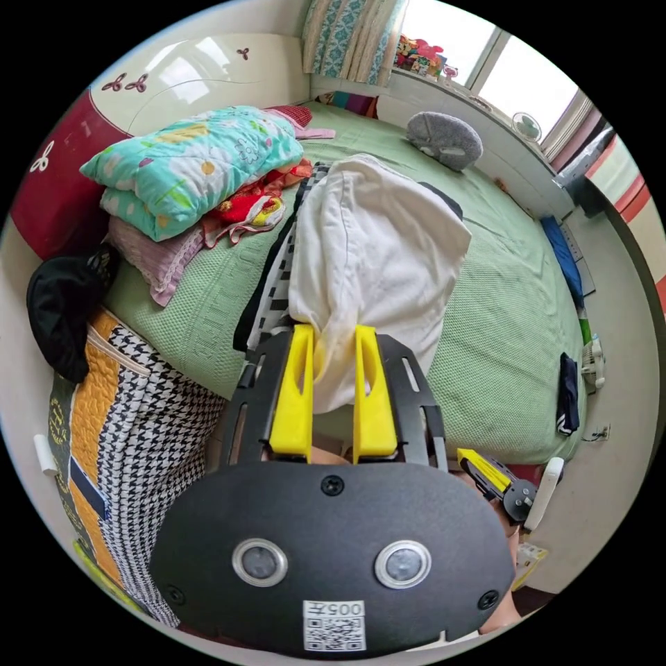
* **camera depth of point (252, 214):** 385 mm
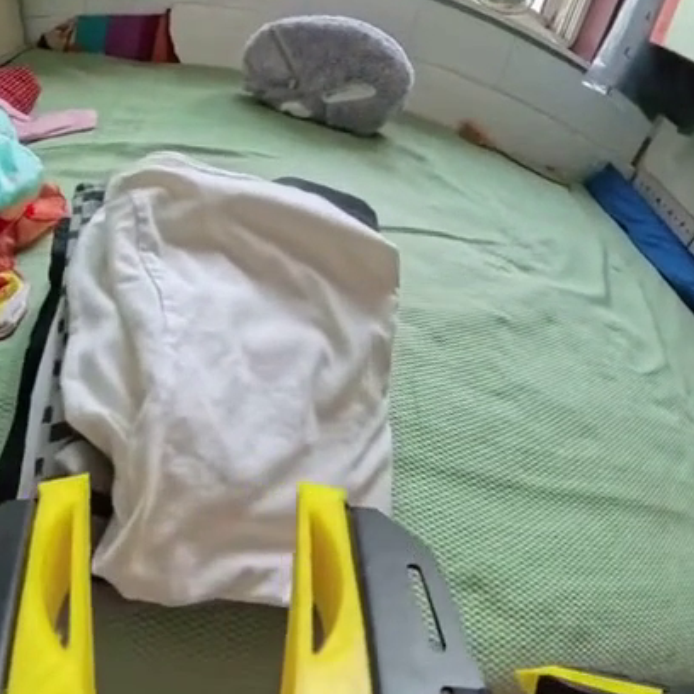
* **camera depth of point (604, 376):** 843 mm
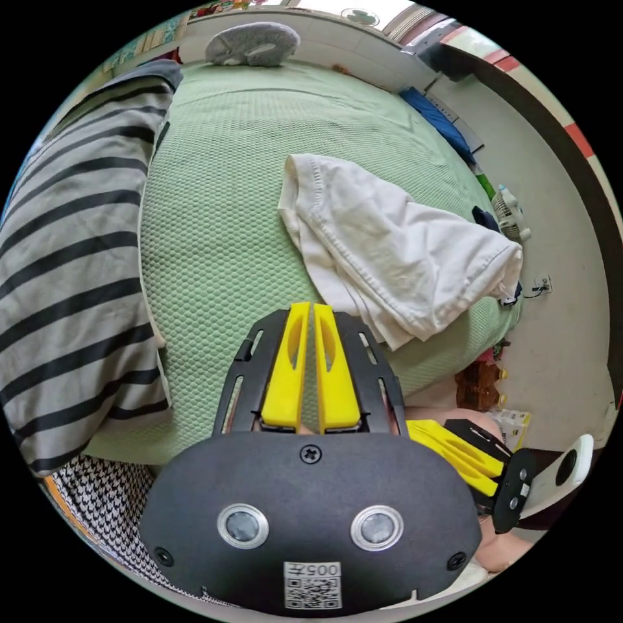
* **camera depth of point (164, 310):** 162 mm
